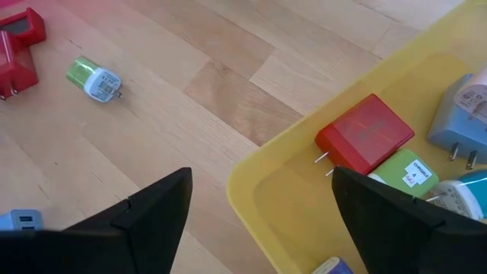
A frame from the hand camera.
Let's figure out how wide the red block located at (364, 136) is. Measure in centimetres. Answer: 5.8
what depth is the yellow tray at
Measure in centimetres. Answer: 20.4
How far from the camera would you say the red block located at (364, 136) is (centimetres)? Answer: 18.4
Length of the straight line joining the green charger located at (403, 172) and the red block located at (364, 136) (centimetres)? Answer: 3.5
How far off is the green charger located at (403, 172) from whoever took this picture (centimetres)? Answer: 16.9
